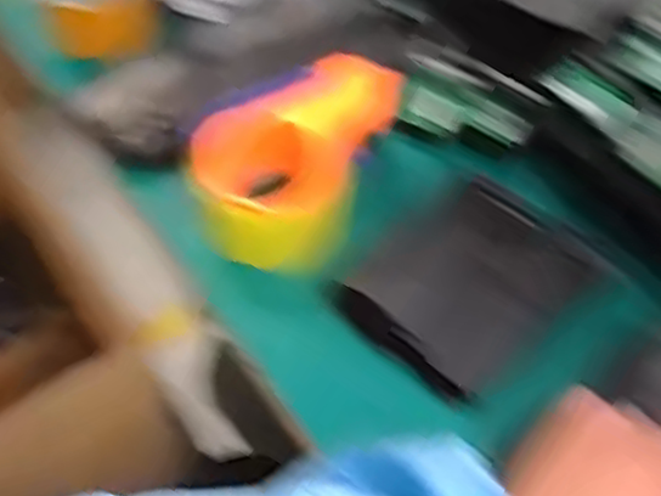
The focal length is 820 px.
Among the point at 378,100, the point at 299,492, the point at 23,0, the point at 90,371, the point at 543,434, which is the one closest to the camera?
the point at 299,492

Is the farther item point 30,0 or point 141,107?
point 30,0

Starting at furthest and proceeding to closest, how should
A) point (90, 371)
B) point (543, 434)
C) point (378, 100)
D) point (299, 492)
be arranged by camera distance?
point (378, 100)
point (90, 371)
point (543, 434)
point (299, 492)

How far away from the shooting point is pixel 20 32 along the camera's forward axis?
2.216 feet

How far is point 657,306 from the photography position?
20.62 inches

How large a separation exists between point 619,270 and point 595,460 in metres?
0.152

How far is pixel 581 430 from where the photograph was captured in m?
0.459

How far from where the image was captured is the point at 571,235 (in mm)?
570

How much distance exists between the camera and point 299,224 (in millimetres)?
578

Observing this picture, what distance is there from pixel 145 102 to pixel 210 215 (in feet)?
0.350

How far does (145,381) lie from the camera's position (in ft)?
1.805

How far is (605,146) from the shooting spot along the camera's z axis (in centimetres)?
56.1

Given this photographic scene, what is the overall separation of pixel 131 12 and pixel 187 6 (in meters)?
0.048

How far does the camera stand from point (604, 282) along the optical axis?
1.787 feet

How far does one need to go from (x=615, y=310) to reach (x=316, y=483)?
8.93 inches

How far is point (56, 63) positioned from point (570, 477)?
1.688 feet

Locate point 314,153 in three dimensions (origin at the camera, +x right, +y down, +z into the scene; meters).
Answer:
(-0.011, -0.065, 0.563)

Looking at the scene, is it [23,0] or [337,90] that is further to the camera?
[23,0]

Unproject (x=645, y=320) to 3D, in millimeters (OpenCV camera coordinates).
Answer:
(199, 46, 522)

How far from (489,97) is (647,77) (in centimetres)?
11.6

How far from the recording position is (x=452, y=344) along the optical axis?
1.732 feet

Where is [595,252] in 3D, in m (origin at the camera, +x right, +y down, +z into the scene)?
(0.180, 0.003, 0.561)
